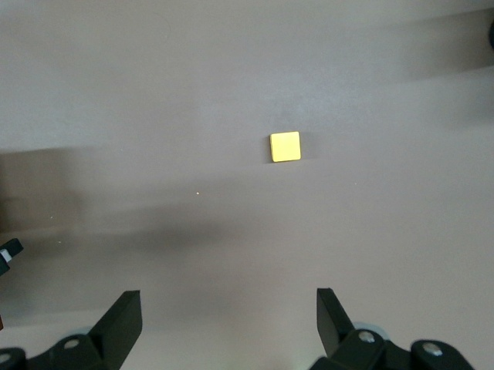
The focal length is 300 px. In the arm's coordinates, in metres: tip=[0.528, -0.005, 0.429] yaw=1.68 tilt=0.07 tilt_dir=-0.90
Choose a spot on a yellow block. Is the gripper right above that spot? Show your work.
Yellow block: at (285, 142)
Where the gripper would land: (253, 183)
Error right in the picture ~ 0.060 m
Error up in the picture ~ 0.079 m
Picture right, in the arm's axes = (cos(yaw), sin(yaw)) = (cos(1.68), sin(1.68)) = (-0.109, 0.994)
Picture up, in the arm's axes = (-sin(yaw), cos(yaw)) = (-0.994, -0.109)
Move = error right * picture right + error up * picture up = 0.060 * (-0.109, 0.994) + 0.079 * (-0.994, -0.109) = (-0.085, 0.051) m
Goal = tip + move = (0.528, -0.005) + (-0.085, 0.051) = (0.443, 0.046) m
Distance to move = sqrt((-0.085)**2 + 0.051**2) = 0.099 m
Lined up (within 0.02 m)? 0.099 >= 0.02, so no
